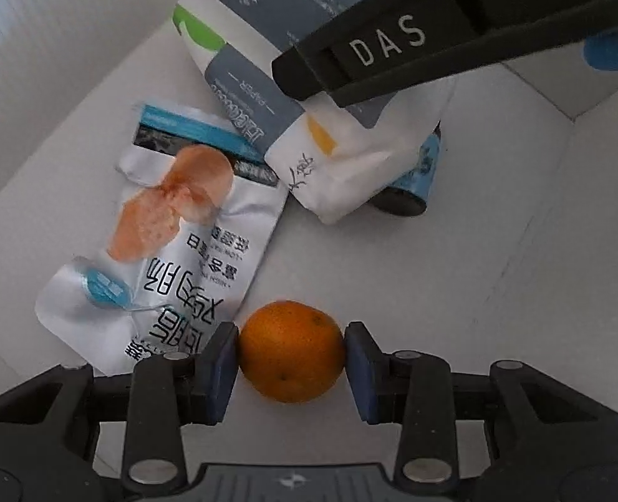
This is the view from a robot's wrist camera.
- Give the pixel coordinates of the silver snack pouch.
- [172, 256]
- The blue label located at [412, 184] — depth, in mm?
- 176 mm.
